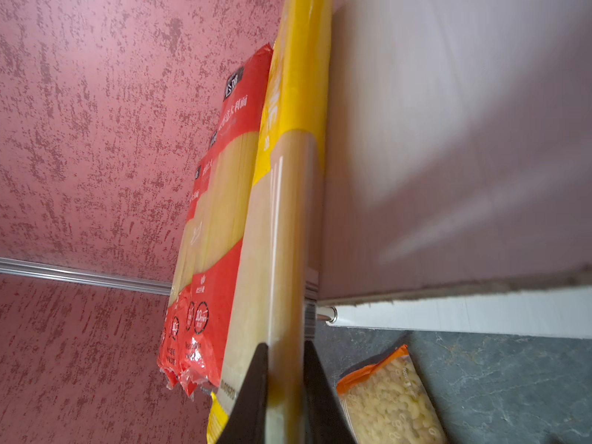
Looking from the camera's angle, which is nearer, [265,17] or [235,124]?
[235,124]

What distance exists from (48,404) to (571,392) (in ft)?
3.50

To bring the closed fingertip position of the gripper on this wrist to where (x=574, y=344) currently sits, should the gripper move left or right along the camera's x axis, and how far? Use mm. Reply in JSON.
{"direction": "right", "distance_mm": 307}

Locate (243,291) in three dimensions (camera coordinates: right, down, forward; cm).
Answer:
(-2.5, 3.0, 11.7)

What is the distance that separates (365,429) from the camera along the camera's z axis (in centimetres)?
43.1

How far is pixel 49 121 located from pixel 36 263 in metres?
0.61

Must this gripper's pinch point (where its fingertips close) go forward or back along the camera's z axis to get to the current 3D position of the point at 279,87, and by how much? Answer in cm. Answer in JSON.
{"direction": "forward", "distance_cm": 2.3}

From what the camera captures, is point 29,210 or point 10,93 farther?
point 29,210

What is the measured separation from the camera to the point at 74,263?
0.75 meters

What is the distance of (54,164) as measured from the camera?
0.44m

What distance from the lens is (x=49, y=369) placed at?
0.67 m

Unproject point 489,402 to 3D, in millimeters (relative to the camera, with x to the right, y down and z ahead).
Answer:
(245, 214, 339)

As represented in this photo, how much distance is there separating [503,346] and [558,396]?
5.8 cm

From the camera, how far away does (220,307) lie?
0.559 feet

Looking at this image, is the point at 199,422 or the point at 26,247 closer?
the point at 26,247

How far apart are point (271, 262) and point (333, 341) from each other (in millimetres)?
554

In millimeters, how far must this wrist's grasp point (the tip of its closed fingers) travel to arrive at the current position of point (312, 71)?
115

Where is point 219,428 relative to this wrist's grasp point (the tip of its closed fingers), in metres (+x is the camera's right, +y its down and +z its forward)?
(-0.029, 0.044, 0.023)

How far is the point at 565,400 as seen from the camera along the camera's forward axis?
0.29 m

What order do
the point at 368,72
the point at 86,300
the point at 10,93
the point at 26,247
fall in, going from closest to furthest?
the point at 368,72 → the point at 10,93 → the point at 26,247 → the point at 86,300

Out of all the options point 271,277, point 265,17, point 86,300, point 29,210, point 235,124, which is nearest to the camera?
point 271,277

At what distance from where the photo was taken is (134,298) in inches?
34.36

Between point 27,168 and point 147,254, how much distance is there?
1.190ft

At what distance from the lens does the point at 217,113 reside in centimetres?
39.9

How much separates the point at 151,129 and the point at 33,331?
0.74m

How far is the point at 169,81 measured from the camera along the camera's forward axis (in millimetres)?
351

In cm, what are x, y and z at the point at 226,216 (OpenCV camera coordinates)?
(-5.6, -0.4, 19.5)
